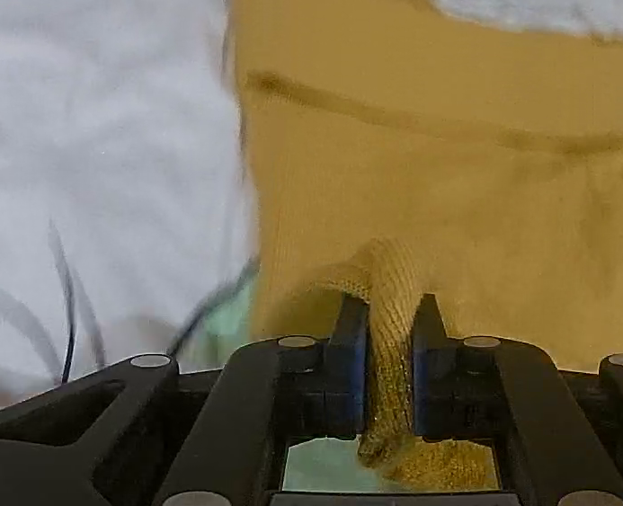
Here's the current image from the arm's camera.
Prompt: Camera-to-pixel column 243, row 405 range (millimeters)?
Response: approximately 87 mm

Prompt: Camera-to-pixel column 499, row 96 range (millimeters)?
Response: approximately 416 mm

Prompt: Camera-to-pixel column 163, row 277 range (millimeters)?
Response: approximately 265 mm

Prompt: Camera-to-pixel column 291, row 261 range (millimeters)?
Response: approximately 288 mm

